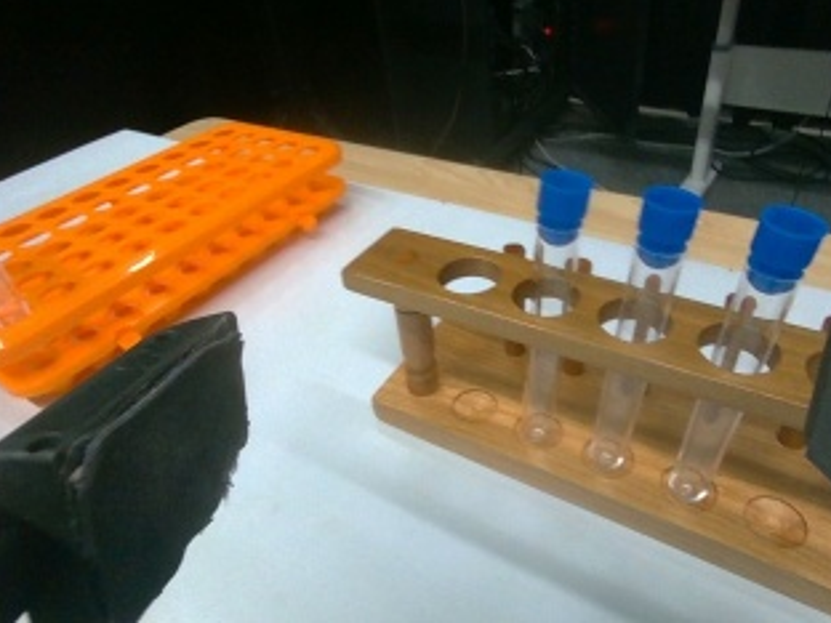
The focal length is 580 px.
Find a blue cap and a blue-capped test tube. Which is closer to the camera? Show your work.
Blue cap: pixel (565, 185), depth ≈ 17.1 cm
Blue-capped test tube: pixel (792, 230), depth ≈ 14.4 cm
Compare the depths: 14.4 < 17.1
Closer: blue-capped test tube
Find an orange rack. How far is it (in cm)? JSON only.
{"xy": [126, 248], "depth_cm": 31.7}
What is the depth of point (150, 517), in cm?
6.4
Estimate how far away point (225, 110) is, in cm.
151.5
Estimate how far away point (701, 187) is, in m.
1.631
